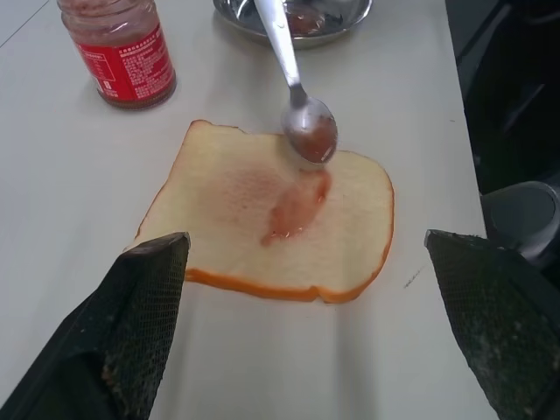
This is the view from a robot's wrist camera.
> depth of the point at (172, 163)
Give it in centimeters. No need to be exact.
About 22 cm.
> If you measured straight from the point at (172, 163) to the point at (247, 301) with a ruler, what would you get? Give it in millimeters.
approx 104 mm
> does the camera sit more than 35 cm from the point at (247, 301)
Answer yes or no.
No
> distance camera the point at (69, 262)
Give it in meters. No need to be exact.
The depth is 0.18 m.
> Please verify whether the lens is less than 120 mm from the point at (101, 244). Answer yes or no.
No
